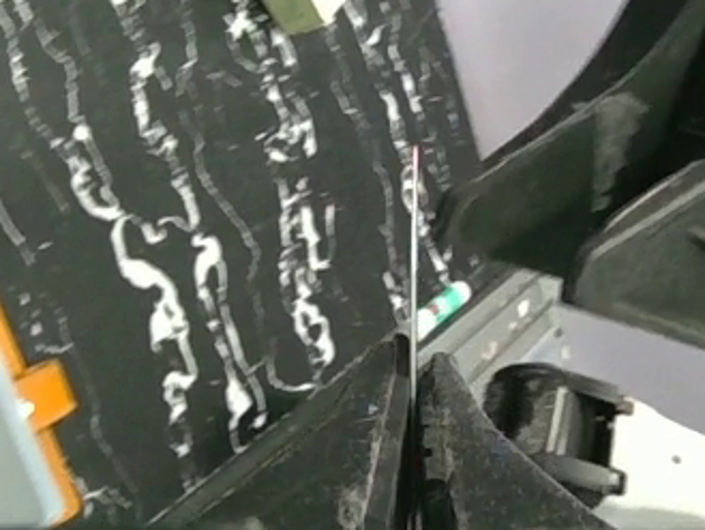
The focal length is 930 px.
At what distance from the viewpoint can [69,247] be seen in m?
0.417

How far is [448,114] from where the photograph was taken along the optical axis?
2.376 ft

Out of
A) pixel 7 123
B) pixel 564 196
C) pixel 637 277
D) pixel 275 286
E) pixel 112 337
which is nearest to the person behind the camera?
pixel 637 277

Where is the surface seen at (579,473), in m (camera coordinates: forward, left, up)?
(0.473, -0.118, -0.107)

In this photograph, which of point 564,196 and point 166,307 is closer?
point 564,196

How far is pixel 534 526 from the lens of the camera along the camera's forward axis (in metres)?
0.077

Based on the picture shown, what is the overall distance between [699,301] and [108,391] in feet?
0.954

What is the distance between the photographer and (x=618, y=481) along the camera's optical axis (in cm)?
47.7

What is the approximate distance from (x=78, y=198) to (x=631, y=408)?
308 mm

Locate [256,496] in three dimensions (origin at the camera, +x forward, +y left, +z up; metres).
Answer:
(0.086, 0.009, -0.021)

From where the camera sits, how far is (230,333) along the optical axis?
0.491 metres

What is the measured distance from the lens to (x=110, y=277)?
1.419ft

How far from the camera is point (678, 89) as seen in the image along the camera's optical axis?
25.4 centimetres

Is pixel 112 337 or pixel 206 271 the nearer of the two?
pixel 112 337

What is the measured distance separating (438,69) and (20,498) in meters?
0.467

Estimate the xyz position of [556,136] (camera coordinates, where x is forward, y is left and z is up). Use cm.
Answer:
(22.4, -5.0, 3.2)

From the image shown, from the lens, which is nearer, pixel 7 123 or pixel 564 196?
pixel 564 196

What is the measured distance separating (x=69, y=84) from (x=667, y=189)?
1.027 ft

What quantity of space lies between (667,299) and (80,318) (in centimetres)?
28.7

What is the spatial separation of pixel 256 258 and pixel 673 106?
30.0 cm

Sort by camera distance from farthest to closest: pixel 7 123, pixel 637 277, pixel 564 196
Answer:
pixel 7 123
pixel 564 196
pixel 637 277

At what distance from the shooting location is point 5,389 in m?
0.365

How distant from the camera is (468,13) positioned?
0.755m
